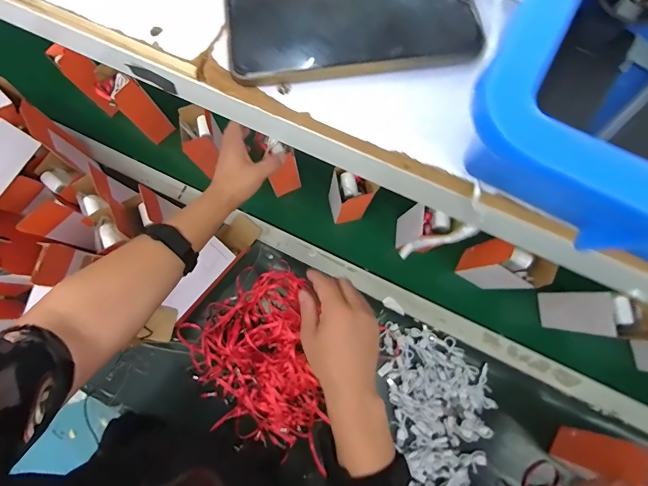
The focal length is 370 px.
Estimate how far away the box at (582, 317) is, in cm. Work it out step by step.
Edge pixels: (539, 314), (641, 314)
Physical size ≈ 17.3 cm
Size in pixels = 641 - 539 = 102 px
Depth = focal length * physical size / size in pixels = 370 * 17.3 / 102 = 62.8 cm
